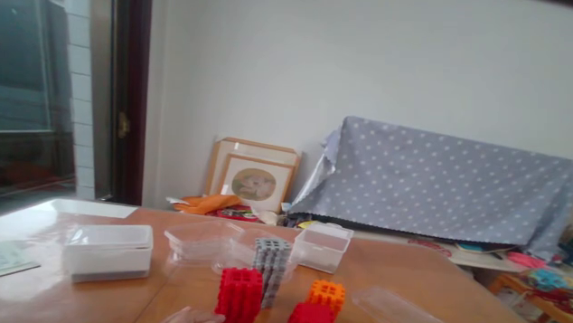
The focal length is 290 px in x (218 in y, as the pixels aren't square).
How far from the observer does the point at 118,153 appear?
4.892ft

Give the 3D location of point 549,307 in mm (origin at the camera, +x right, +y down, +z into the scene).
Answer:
(1182, 856, 1083)

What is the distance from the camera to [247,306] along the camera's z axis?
329 mm

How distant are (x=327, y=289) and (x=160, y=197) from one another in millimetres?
1725

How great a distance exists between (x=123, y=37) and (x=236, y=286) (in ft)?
4.887

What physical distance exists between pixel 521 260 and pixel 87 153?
250.9 centimetres

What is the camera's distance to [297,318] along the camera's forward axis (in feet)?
1.107

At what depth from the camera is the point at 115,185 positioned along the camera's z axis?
1.521 m

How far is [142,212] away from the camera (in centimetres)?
82.9

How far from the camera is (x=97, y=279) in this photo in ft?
1.583

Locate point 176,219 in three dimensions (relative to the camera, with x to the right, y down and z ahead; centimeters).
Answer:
(-31.3, 21.9, 80.6)

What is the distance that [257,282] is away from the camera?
0.345 meters

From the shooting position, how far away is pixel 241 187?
1.713 metres

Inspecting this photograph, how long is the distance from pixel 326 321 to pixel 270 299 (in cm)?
14.3

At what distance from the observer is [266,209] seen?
158.8 cm

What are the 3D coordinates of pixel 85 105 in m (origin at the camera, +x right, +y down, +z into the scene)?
(-0.927, -0.320, 1.497)

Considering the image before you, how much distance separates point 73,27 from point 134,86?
322 millimetres
